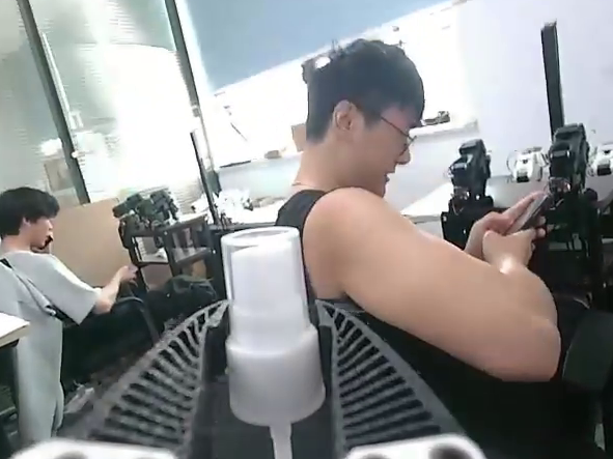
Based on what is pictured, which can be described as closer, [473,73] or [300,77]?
[473,73]

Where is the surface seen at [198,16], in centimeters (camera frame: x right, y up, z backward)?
(-70.4, 139.4, -305.6)

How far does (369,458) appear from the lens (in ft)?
0.253

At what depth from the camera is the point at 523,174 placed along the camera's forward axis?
4.912 ft

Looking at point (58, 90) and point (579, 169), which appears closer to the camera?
point (579, 169)

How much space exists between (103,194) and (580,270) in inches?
104.13

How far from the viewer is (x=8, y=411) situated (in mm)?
1959

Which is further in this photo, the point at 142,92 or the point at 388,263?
the point at 142,92

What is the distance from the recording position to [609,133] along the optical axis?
1898mm

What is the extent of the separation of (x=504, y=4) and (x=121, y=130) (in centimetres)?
226.6

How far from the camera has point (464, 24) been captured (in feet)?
6.901

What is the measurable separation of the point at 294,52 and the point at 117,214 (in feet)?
4.382

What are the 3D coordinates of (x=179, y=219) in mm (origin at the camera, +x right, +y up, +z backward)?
(-634, 52, -2338)

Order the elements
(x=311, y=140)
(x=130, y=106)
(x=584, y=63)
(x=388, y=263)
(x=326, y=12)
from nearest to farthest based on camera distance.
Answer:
(x=388, y=263) → (x=311, y=140) → (x=584, y=63) → (x=326, y=12) → (x=130, y=106)

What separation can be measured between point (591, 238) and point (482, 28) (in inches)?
51.63

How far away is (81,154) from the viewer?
2.863m

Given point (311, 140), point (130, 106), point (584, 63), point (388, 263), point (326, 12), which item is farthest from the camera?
point (130, 106)

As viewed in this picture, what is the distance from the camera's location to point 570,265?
1.176 metres

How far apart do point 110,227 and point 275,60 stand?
1.353 meters

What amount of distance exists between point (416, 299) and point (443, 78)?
6.306 ft

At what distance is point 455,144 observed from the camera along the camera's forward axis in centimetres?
227.5

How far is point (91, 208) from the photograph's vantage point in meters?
2.501

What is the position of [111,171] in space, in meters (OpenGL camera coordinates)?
(-1.235, 0.368, -2.953)
